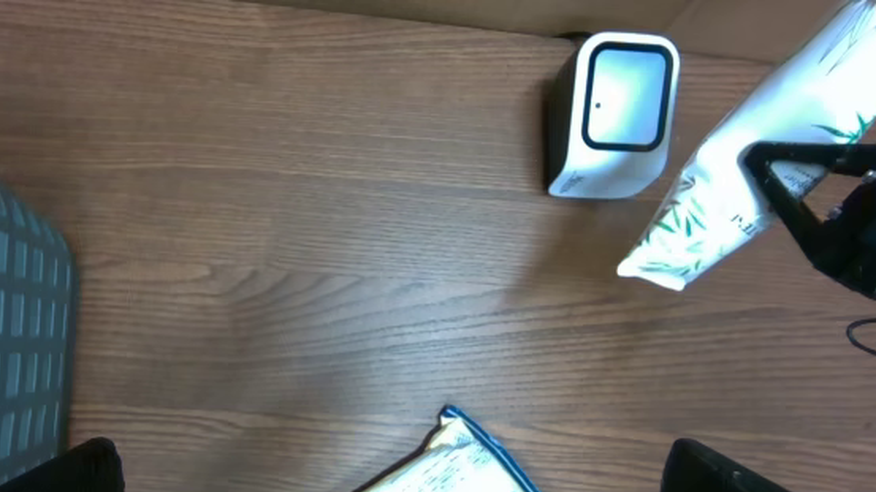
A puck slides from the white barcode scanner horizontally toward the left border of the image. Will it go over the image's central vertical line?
yes

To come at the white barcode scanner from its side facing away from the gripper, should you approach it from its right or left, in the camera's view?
right

